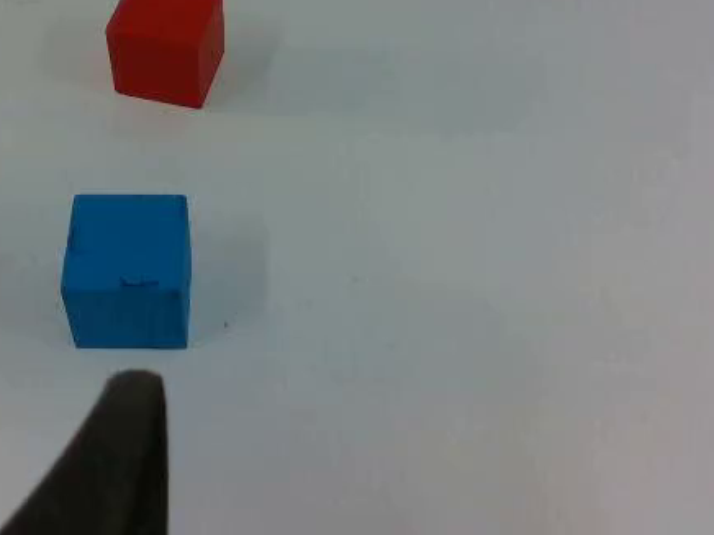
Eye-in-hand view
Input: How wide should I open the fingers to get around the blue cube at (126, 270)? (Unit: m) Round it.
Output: 0.05
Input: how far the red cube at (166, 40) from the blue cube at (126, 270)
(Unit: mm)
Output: 140
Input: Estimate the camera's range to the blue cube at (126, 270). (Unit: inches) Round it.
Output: 16
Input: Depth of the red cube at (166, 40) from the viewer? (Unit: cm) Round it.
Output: 49
